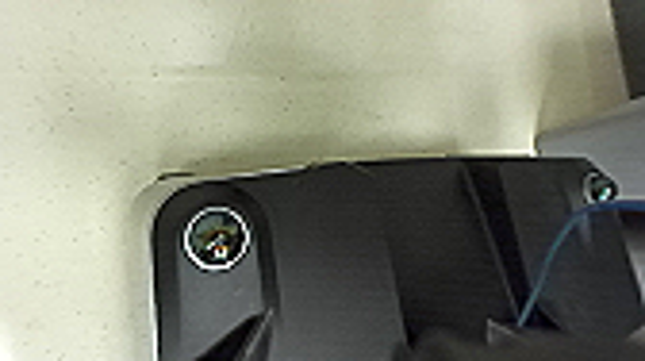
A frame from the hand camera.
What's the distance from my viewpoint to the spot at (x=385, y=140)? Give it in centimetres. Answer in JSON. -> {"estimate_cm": 74.5}
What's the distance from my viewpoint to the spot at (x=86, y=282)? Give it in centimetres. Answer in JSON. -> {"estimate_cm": 50.3}
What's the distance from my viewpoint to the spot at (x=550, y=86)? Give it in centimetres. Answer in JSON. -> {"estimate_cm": 100.3}
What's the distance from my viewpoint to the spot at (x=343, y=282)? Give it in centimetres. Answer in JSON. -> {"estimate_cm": 34.0}
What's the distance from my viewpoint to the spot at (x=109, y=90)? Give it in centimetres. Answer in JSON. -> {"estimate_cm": 54.9}
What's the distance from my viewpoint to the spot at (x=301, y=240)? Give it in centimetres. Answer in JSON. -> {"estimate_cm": 33.5}
